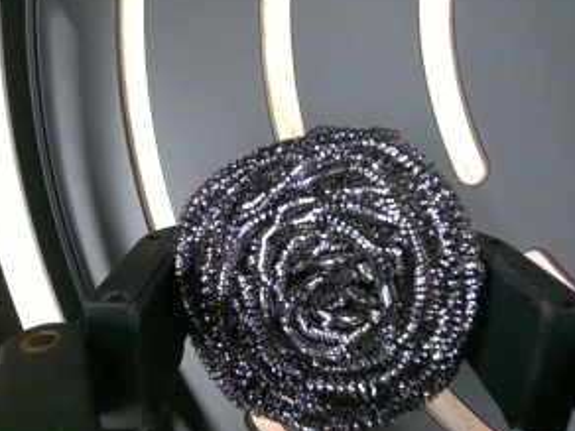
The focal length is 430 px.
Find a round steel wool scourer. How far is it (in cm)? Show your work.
Position in the image: (329, 266)
Edges: (279, 142), (381, 423)
Size in pixels = √((381 - 279)² + (423 - 142)²) = 299 px
Real size ≈ 4.7 cm
Depth = focal length · real size / size in pixels = 430 · 4.7 / 299 = 6.8 cm
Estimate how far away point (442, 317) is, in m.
0.063
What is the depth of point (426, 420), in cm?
11.1
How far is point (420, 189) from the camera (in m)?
0.064
